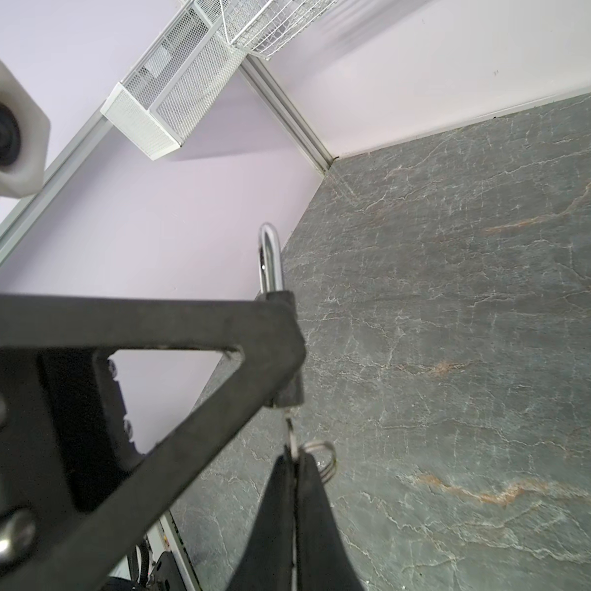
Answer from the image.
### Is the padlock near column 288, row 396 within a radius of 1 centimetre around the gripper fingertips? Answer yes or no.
no

